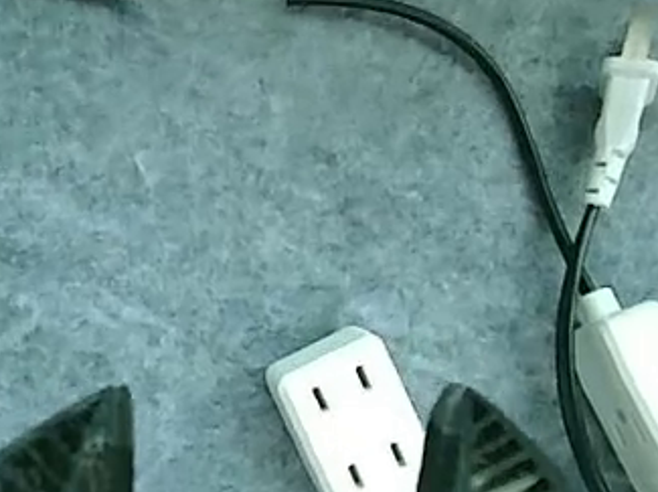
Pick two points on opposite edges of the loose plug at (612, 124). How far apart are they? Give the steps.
Real size ≈ 4.9 cm
Edges: (585, 199), (647, 29)
Apparent size = √((647 - 585)² + (199 - 29)²) = 181 px
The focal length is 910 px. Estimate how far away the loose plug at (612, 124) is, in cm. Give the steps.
Distance from the camera = focal length · real size / apparent size = 910 · 4.9 / 181 = 24.6 cm
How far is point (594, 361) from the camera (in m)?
0.25
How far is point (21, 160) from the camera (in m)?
0.25
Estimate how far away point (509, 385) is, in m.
0.26
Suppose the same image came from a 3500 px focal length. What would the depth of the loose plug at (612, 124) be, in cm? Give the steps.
Distance from the camera = focal length · real size / apparent size = 3500 · 4.9 / 181 = 94.8 cm
